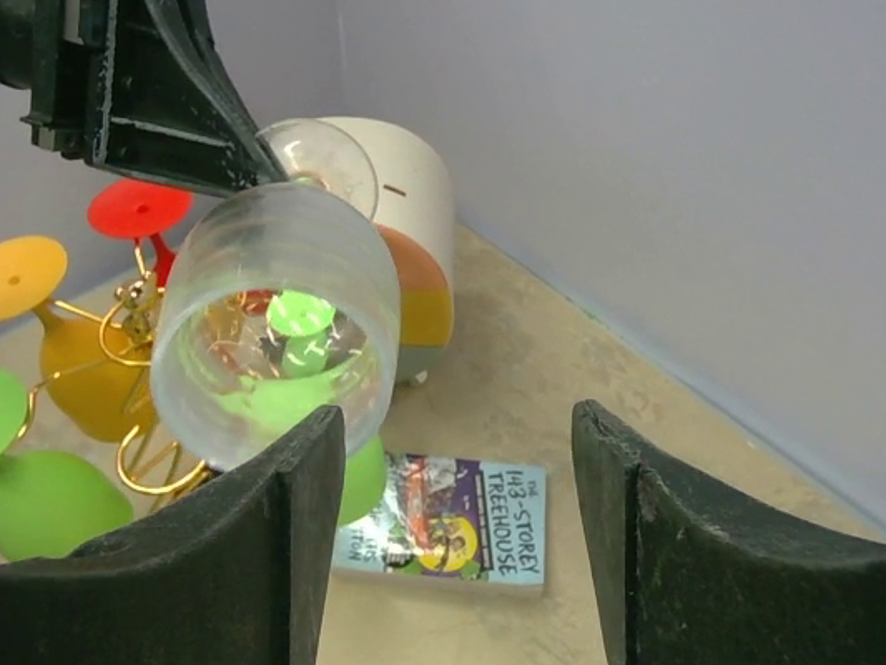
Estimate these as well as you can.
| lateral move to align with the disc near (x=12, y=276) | Left: 0.30 metres |
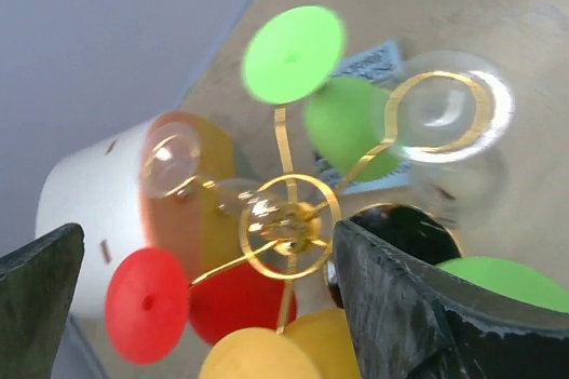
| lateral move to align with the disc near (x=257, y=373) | Right: 0.02 metres |
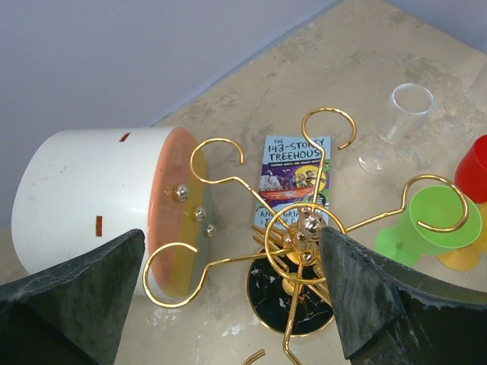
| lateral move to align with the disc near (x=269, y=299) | Right: 0.05 metres |
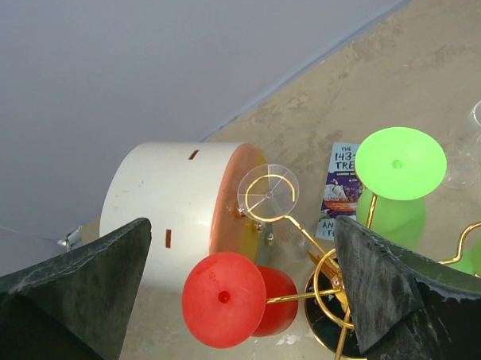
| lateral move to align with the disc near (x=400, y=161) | Right: 0.14 metres |
